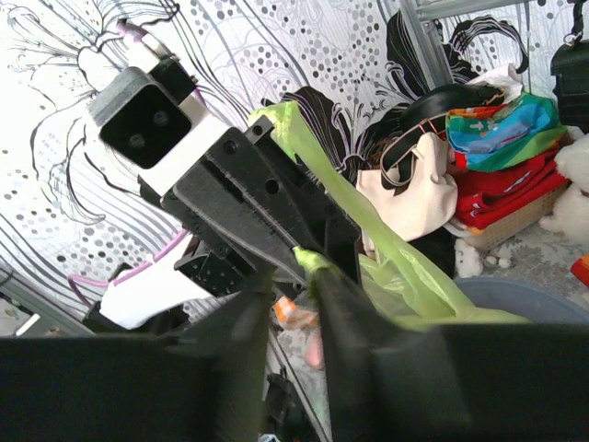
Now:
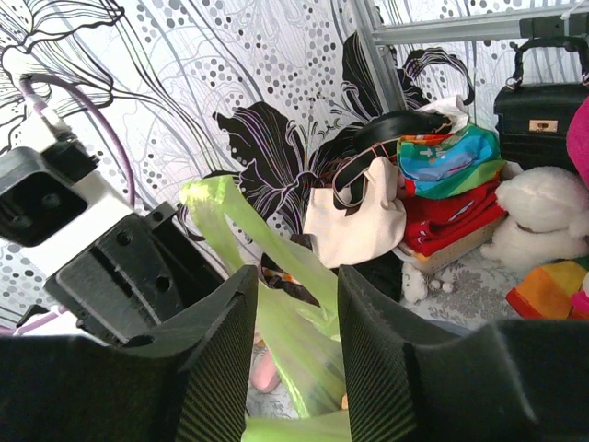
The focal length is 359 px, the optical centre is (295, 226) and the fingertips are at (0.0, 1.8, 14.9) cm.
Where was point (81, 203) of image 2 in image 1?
[186, 122]
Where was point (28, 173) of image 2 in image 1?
[141, 86]
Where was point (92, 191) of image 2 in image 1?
[194, 112]
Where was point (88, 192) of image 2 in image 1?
[191, 113]
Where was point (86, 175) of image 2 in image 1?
[187, 96]
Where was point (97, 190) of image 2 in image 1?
[198, 111]
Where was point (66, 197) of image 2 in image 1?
[173, 116]
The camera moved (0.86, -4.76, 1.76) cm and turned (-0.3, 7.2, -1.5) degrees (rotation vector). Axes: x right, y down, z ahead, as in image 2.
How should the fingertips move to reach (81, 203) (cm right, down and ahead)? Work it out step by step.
In image 1: (186, 122)
Lens distortion: small
Corrected for the turn = (186, 122) rotated by (0.3, -7.2, 1.5) degrees = (137, 111)
Parallax in y = 111 - 203 = -92 px
Pixels from centre = 111 - 226 = -115 px
Depth = (focal length * move down - pixels from centre * move ahead) / parallax = (359 * (-4.76) - (-115) * 1.76) / (-92) = (-1708.84 - (-202.4)) / (-92) = -1506.44 / (-92) = 16.4 cm
Right of the camera = (x - centre x) * depth / focal length = (81 - 295) * 16.4 / 359 = -9.8 cm
Down from the camera = (y - centre y) * depth / focal length = (203 - 226) * 16.4 / 359 = -1.1 cm
Offset = (right, down, depth) - fingertips = (-9.8, -1.1, 16.4) - (0.0, 1.8, 14.9) = (-9.8, -2.9, 1.5) cm
Would the fingertips close on that exact spot? no
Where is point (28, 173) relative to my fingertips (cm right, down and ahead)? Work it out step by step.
In image 1: (141, 86)
Lens distortion: small
Corrected for the turn = (141, 86) rotated by (0.3, -7.2, 1.5) degrees = (88, 70)
Parallax in y = 70 - 173 = -103 px
Pixels from centre = 70 - 226 = -156 px
Depth = (focal length * move down - pixels from centre * move ahead) / parallax = (359 * (-4.76) - (-156) * 1.76) / (-103) = (-1708.84 - (-274.56)) / (-103) = -1434.28 / (-103) = 13.9 cm
Right of the camera ≈ -10.5 cm
Down from the camera ≈ -2.1 cm
Offset = (right, down, depth) - fingertips = (-10.5, -2.1, 13.9) - (0.0, 1.8, 14.9) = (-10.5, -3.9, -1.0) cm
Would the fingertips close on that exact spot? no
